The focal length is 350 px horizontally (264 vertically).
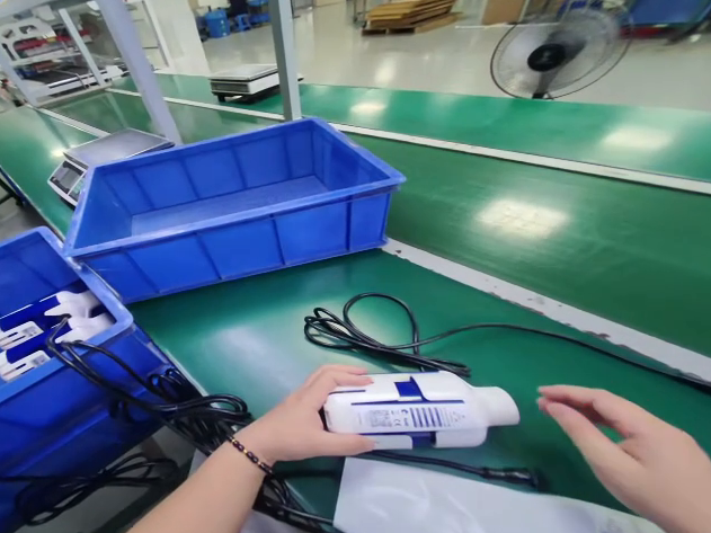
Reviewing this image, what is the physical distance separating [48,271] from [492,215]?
0.830 meters

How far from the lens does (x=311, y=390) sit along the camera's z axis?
1.192ft

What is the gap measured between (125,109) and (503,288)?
7.947 ft

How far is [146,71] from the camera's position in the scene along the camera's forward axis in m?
0.650

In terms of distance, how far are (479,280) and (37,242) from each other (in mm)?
719

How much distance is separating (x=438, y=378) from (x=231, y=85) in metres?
1.485

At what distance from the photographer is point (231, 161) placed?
26.89 inches

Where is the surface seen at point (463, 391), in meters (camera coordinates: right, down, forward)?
(0.092, 0.155, 0.387)

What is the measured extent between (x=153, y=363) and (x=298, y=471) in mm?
263

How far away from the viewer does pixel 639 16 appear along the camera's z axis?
9.233 ft

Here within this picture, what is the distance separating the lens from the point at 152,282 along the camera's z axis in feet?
1.637

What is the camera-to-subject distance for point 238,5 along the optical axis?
17.645ft

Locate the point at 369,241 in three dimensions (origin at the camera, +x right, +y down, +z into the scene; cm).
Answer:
(1.7, -5.6, 61.1)

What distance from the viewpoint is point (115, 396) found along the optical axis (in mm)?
338

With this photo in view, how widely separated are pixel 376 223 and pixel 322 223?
3.69 inches

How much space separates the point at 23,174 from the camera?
2.929 feet

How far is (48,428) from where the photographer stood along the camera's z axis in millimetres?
362

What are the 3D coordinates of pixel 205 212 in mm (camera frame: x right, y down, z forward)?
(-334, -164, 740)
